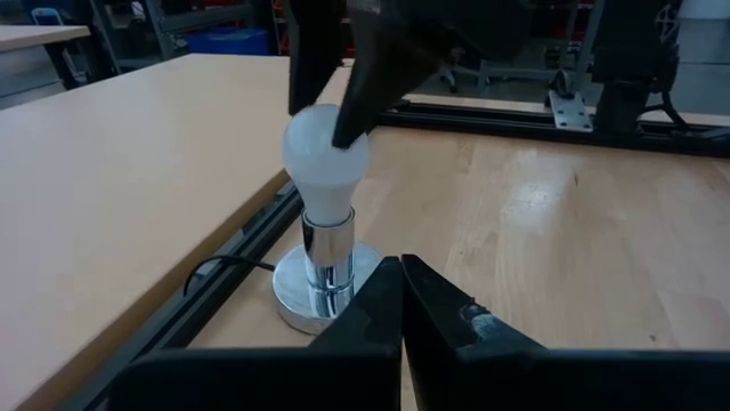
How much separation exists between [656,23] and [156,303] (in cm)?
62.2

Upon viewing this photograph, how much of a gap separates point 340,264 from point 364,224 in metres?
0.128

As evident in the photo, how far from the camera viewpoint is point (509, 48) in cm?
17.1

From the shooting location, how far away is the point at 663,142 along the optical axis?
1.672 ft

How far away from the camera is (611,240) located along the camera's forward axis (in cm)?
36.5

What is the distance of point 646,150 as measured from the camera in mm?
520

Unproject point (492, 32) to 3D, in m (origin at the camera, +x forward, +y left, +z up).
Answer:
(0.162, -0.055, 0.078)

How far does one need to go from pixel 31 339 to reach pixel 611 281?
475 millimetres

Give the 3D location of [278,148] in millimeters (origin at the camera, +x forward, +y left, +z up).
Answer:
(555, 133, 90)

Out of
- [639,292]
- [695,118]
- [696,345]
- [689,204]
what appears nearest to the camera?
[696,345]

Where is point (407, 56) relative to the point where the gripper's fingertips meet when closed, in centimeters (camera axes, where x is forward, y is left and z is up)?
(7.7, -1.0, 9.6)

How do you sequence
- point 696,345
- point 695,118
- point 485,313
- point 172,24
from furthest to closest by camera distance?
point 172,24 → point 695,118 → point 696,345 → point 485,313

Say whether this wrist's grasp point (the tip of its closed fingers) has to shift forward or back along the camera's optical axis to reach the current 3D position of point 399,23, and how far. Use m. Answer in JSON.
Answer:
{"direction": "forward", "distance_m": 0.057}

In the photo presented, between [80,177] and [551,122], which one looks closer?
[80,177]

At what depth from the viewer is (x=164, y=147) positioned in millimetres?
576

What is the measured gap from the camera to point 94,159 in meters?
0.549

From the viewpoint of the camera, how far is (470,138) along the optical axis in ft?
1.886

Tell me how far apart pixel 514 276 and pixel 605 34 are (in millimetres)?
365

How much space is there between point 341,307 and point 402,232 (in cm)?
12.5

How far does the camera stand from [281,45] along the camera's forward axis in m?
3.446

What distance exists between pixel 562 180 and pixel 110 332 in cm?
50.0

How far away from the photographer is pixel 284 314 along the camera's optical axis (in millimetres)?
294

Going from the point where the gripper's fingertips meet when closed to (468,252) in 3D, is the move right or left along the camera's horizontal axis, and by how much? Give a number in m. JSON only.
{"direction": "right", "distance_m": 0.087}

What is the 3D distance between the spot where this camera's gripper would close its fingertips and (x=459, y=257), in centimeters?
25.5

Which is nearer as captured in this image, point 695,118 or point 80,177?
point 80,177

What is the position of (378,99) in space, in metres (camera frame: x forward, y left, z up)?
(0.210, -0.006, 0.062)

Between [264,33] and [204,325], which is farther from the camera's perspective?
[264,33]
